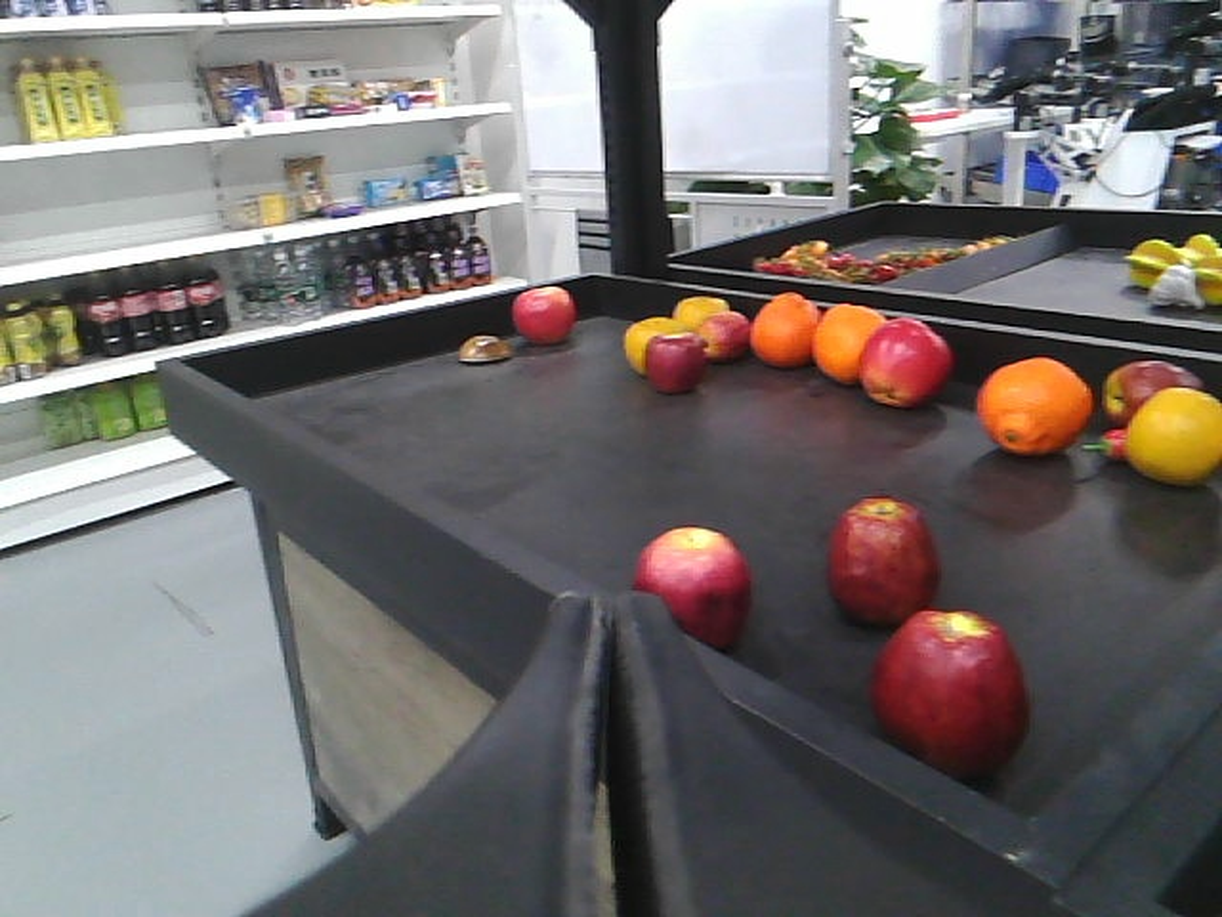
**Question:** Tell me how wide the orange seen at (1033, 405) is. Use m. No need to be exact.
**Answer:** 0.09

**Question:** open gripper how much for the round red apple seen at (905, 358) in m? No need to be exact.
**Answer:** 0.09

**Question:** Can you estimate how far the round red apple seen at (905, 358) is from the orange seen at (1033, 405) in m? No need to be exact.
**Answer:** 0.18

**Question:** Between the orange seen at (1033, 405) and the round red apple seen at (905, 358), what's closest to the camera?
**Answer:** orange

